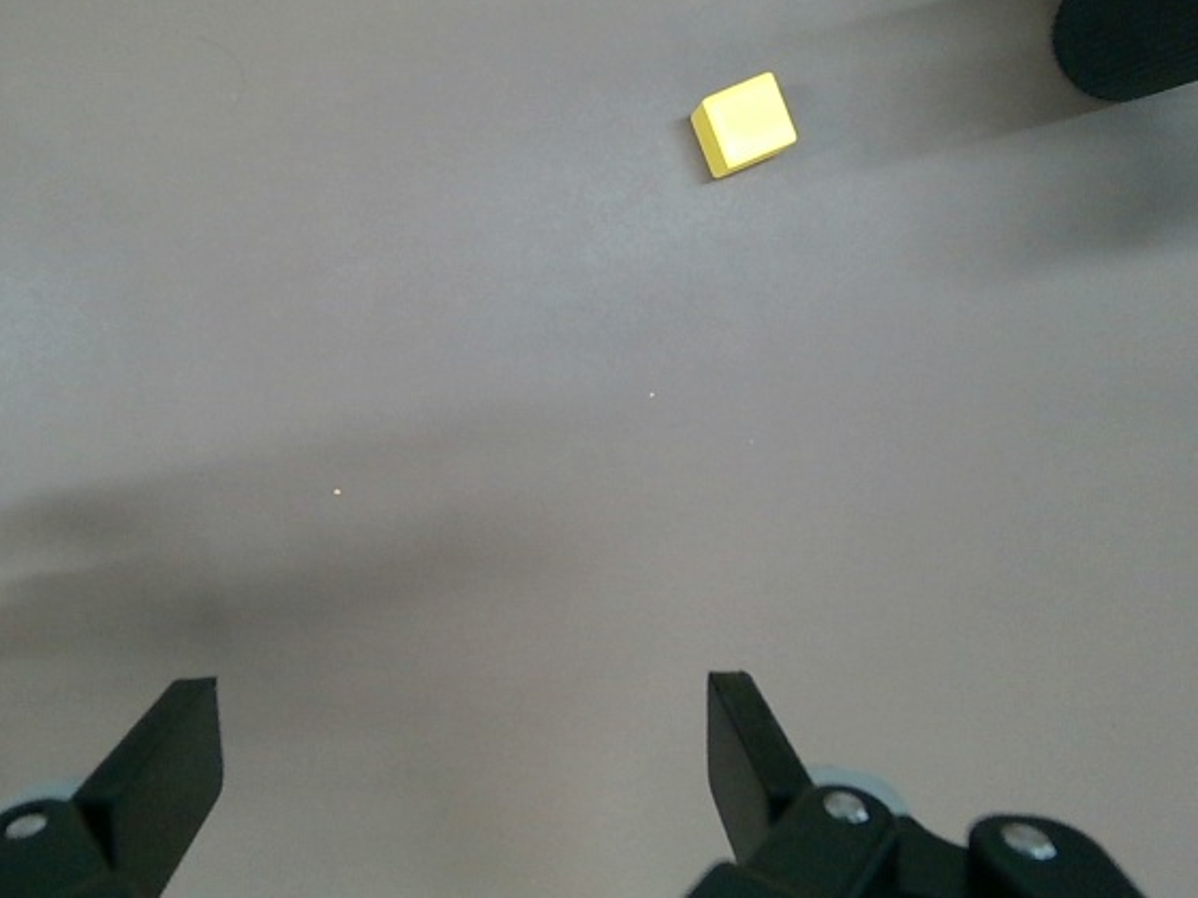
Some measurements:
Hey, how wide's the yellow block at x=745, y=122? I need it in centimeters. 6.3 cm
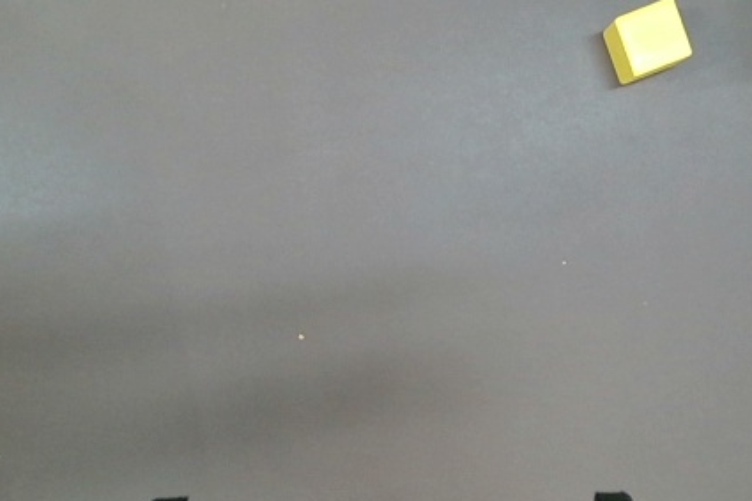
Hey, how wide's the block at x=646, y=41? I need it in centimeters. 6.3 cm
